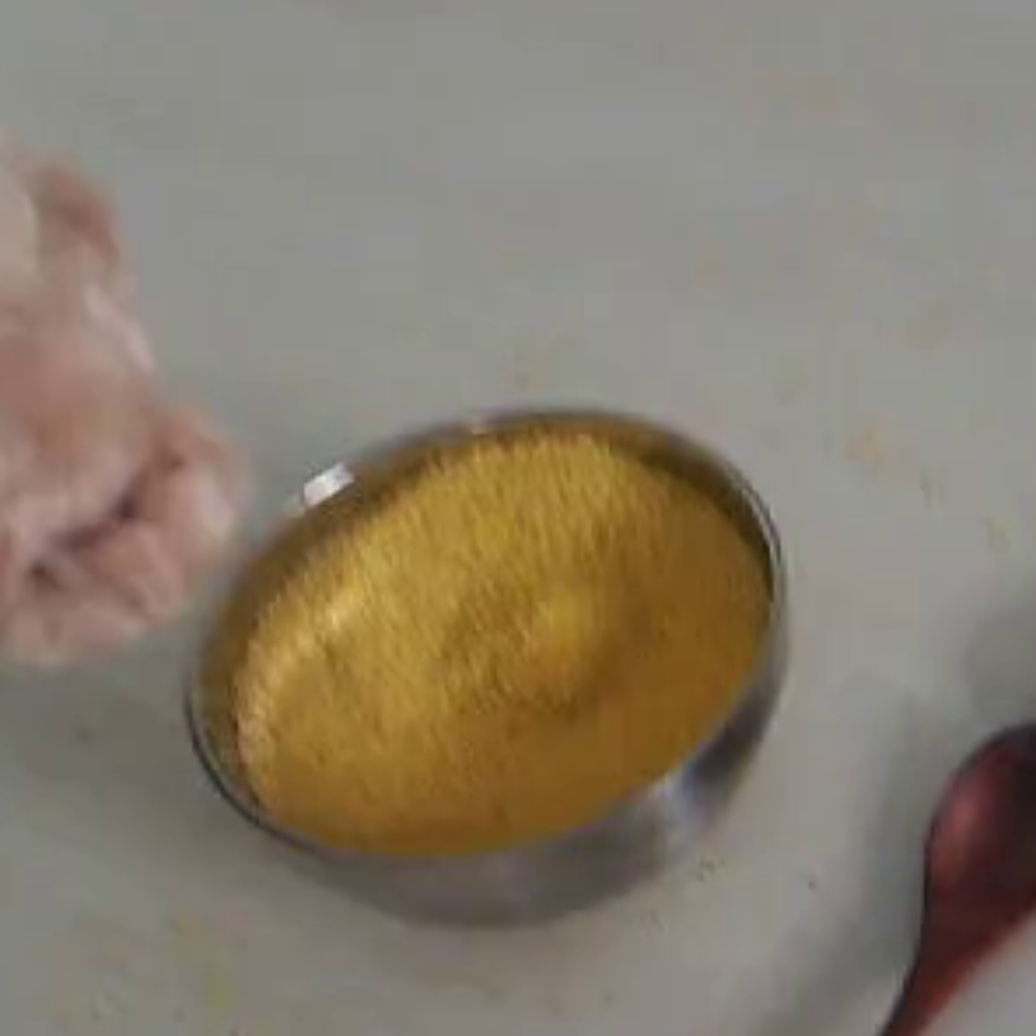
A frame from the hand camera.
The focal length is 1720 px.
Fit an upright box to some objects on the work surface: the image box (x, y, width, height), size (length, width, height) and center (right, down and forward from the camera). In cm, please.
1. metal bowl: [186, 410, 602, 514]; [12.5, 8.1, 5.9]; [1.0, 6.5, 40.0] cm

